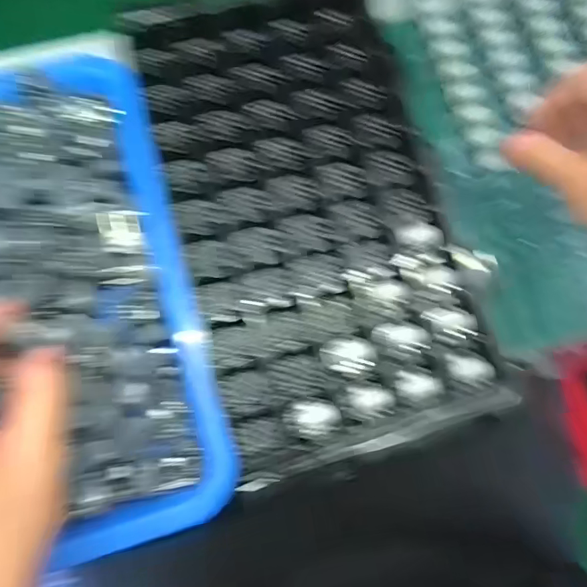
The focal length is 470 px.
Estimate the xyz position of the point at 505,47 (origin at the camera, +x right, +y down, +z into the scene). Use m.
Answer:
(0.170, -0.197, 0.373)

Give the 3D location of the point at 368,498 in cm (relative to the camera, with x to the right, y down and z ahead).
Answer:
(6.9, 18.8, 42.5)

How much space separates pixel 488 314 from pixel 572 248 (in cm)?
8.3

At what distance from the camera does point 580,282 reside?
0.348 meters

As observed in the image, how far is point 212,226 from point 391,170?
137mm

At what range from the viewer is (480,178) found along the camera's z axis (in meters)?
0.348

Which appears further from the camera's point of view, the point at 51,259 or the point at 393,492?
the point at 393,492

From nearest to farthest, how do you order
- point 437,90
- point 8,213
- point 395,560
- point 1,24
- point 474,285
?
point 8,213 < point 474,285 < point 437,90 < point 395,560 < point 1,24

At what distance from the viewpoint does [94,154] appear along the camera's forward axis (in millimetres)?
317

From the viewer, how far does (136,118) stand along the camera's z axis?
12.99 inches

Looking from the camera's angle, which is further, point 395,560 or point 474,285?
point 395,560

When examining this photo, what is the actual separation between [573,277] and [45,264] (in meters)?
0.371

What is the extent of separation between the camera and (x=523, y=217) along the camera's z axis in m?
0.349

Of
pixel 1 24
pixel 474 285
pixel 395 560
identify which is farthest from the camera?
pixel 1 24

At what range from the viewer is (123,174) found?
12.60 inches

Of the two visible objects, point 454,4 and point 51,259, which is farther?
point 454,4

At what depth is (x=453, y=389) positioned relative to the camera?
0.312 m

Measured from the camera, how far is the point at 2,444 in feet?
0.705

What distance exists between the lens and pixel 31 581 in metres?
0.219

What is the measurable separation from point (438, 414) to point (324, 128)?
0.222 m

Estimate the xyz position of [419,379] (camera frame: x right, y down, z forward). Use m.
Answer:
(0.086, 0.059, 0.316)

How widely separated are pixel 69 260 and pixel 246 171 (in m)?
0.136

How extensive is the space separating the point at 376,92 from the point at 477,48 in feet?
0.295
